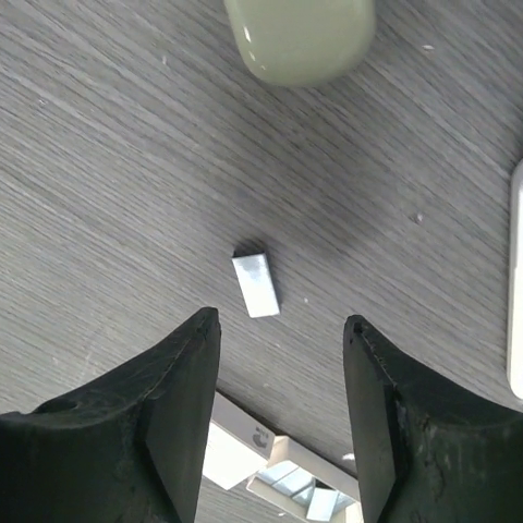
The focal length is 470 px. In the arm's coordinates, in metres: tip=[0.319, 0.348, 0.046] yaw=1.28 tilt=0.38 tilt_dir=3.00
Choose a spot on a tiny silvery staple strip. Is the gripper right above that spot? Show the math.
Tiny silvery staple strip: pixel (253, 269)
Spot straight below the gripper: (285, 268)
Offset right in the image ≈ -0.011 m
Offset up in the image ≈ 0.002 m
Image right, in the arm's axes = (cos(yaw), sin(yaw)) = (cos(1.28), sin(1.28)) = (0.287, 0.958)
Image up, in the arm's axes = (-sin(yaw), cos(yaw)) = (-0.958, 0.287)
Move = offset right · image right + offset up · image up = -0.011 · (0.287, 0.958) + 0.002 · (-0.958, 0.287) = (-0.005, -0.010) m
New position = tip + move = (0.319, 0.348) + (-0.005, -0.010) = (0.314, 0.338) m
Distance to move = √((-0.005)² + (-0.010)²) = 0.011 m
Lined up (within 0.02 m)? 0.011 < 0.02, so yes
